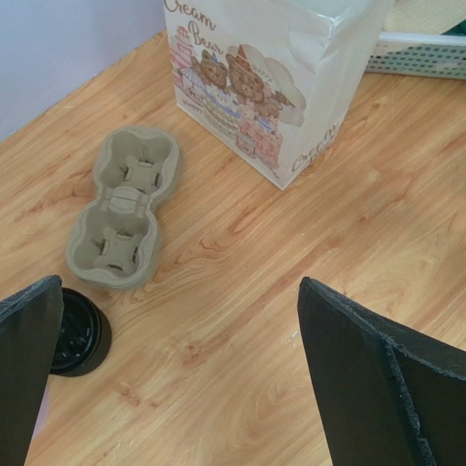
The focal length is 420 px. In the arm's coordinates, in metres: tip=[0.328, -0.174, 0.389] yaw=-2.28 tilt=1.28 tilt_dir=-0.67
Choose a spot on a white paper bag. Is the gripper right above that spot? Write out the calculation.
White paper bag: at (266, 77)
Spot straight below the gripper: (215, 380)
Error right in the picture ≈ 0.064 m
Error up in the picture ≈ 0.277 m
Picture right, in the arm's axes = (cos(yaw), sin(yaw)) = (cos(-2.28), sin(-2.28)) = (-0.651, -0.759)
Picture up, in the arm's axes = (-sin(yaw), cos(yaw)) = (0.759, -0.651)
Move = error right × picture right + error up × picture up = 0.064 × (-0.651, -0.759) + 0.277 × (0.759, -0.651) = (0.169, -0.229) m
New position = tip + move = (0.328, -0.174) + (0.169, -0.229) = (0.497, -0.403) m
Length of the move = √(0.169² + (-0.229)²) = 0.285 m
Lined up (within 0.02 m)? 0.285 ≥ 0.02, so no
